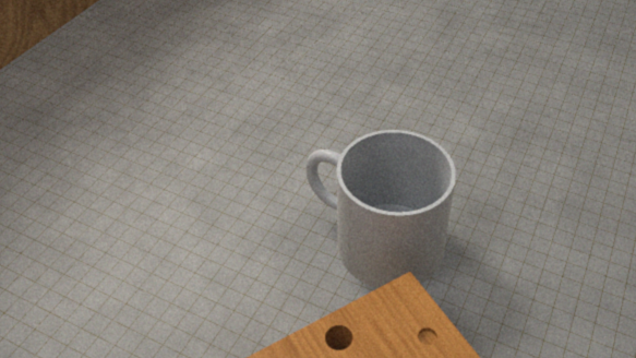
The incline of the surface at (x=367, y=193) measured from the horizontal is 90 degrees.
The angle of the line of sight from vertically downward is 43 degrees.
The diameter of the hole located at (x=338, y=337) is 0.018 m.
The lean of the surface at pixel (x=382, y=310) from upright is 90 degrees.
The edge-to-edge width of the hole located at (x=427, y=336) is 0.012 m.
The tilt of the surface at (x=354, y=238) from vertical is 0 degrees.
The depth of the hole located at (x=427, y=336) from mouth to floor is 0.004 m.
